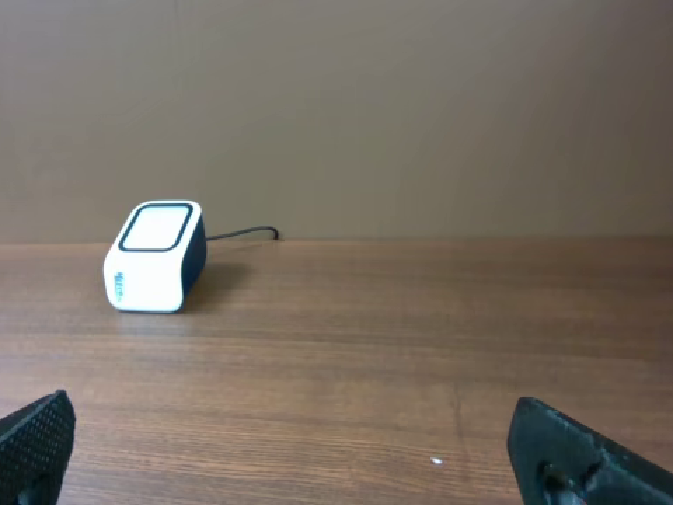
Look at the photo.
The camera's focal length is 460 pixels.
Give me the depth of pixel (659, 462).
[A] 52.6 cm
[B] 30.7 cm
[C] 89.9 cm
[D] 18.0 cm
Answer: [B] 30.7 cm
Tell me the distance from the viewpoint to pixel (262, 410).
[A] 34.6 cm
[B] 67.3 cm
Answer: [A] 34.6 cm
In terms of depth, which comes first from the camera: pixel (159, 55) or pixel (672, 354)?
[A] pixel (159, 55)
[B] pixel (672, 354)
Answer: [B] pixel (672, 354)
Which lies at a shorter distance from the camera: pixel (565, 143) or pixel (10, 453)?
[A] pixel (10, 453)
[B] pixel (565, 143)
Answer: [A] pixel (10, 453)
